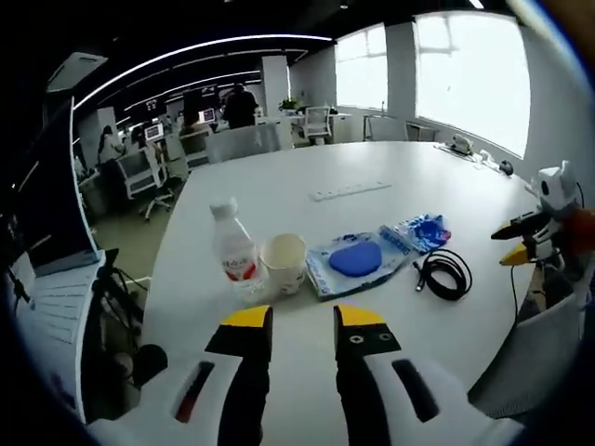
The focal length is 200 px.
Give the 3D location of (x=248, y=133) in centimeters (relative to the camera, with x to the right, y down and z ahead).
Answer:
(-31.2, -50.2, 100.8)

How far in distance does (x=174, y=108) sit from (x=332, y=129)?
4734mm

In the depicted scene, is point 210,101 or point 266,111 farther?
point 266,111

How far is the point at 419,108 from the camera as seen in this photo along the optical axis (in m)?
2.197

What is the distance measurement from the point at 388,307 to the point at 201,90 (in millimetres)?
3541

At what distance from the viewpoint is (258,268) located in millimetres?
263

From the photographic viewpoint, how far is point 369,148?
3.488ft

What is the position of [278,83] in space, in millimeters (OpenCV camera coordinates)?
(-738, -4061, 4696)

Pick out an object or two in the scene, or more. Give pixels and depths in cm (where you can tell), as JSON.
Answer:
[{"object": "blue printed packet", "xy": [420, 229], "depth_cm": 39.4}, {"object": "small plastic bottle", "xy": [233, 257], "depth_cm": 23.0}, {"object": "cream paper cup", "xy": [284, 262]}, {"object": "black cable", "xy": [445, 276]}, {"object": "white table", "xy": [279, 200], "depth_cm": 56.9}]

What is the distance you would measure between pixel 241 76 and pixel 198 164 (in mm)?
4776

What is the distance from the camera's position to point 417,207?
50.8 cm

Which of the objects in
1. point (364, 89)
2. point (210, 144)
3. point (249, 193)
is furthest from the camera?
point (364, 89)

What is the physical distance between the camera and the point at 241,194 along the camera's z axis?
2.023 feet

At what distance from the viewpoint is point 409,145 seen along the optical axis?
119.8 centimetres

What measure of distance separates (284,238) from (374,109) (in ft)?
12.189

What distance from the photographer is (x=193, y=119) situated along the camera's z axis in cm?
182.5

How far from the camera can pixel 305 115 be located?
9.535 ft

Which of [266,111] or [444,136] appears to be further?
[266,111]
